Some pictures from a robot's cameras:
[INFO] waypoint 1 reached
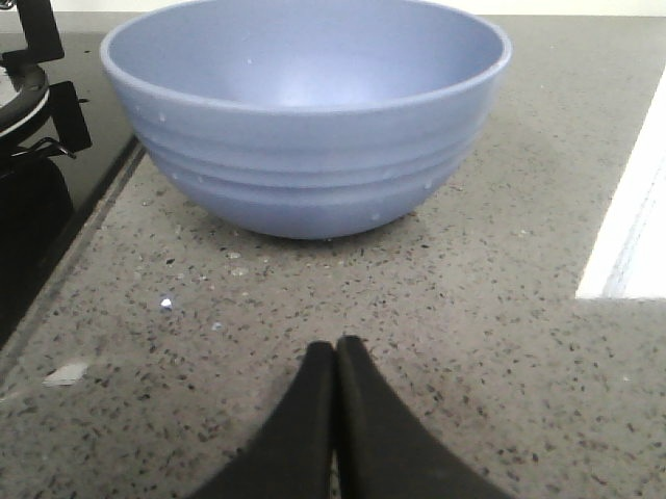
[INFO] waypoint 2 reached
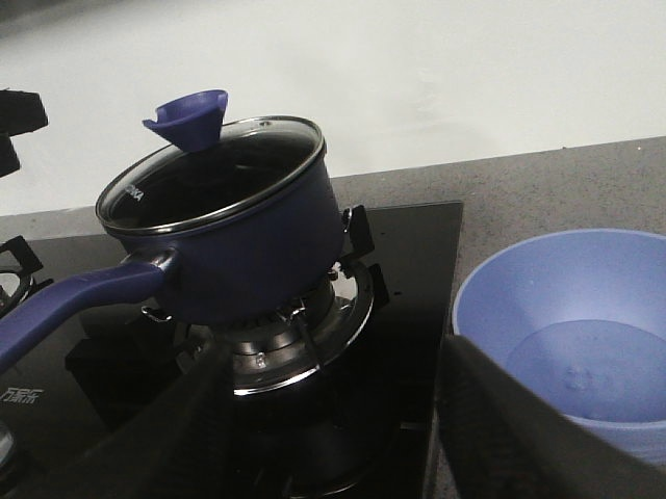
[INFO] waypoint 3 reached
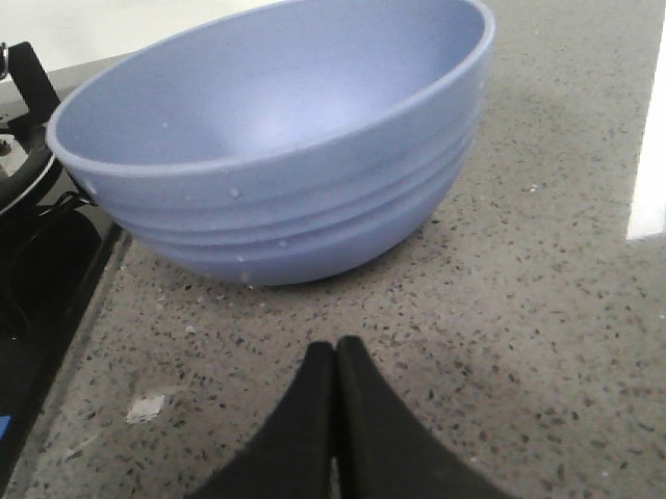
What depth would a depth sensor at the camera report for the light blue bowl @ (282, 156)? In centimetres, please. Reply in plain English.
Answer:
It's roughly 11.6cm from the lens.
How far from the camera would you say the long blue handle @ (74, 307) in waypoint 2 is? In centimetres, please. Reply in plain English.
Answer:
Around 25.5cm.
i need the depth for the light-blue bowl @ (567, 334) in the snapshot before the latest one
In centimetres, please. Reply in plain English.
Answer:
About 33.0cm from the camera.
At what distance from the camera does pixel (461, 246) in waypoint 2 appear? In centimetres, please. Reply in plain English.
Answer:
About 47.5cm from the camera.
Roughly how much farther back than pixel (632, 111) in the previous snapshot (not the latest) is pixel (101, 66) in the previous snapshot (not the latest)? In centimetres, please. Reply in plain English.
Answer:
My estimate is 11.2cm.
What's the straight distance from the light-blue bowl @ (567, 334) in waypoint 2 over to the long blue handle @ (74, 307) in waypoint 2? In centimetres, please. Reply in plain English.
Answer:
Around 29.0cm.
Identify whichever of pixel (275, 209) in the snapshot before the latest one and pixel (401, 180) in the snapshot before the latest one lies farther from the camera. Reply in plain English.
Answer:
It would be pixel (401, 180) in the snapshot before the latest one.
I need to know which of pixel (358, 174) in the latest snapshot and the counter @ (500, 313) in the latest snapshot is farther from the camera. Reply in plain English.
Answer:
The counter @ (500, 313) in the latest snapshot, I'd say.
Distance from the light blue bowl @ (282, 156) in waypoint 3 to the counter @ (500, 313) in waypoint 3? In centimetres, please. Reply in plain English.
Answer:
Around 9.2cm.
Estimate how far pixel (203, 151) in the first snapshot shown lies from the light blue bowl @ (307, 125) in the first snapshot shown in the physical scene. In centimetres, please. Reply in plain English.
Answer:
The distance is about 3.6cm.
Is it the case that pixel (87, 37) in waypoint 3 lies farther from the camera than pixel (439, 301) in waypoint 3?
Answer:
Yes.
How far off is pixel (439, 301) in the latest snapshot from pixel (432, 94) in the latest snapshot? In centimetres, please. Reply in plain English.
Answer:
About 7.5cm.
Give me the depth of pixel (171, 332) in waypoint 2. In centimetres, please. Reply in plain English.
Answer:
Pixel (171, 332) in waypoint 2 sits about 42.1cm away.
